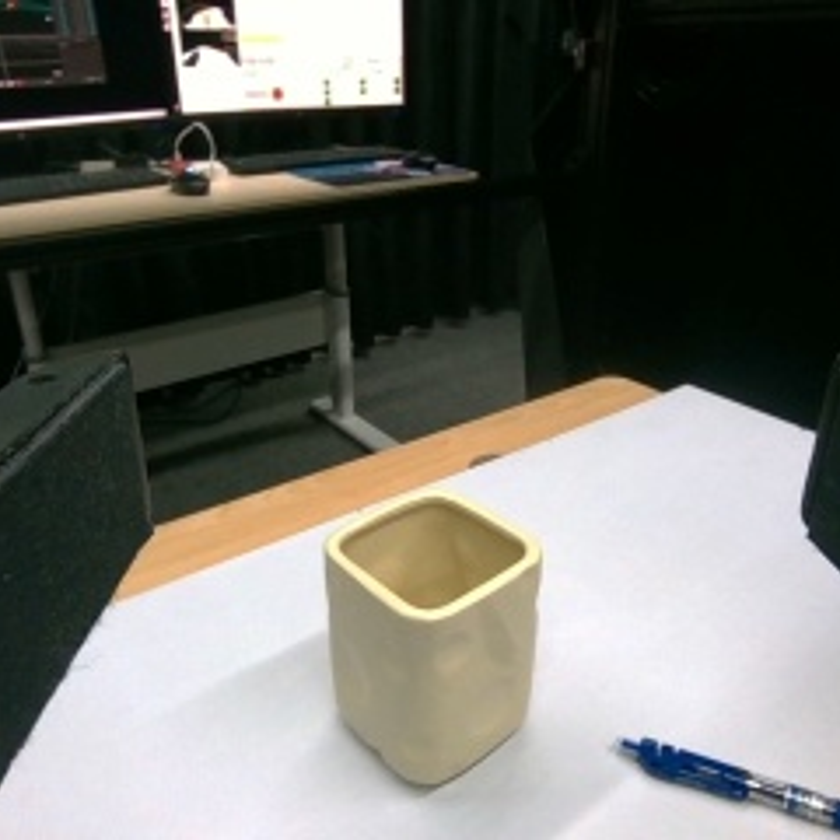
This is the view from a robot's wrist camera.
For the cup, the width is 0.10 m.
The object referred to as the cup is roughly 0.14 m long.
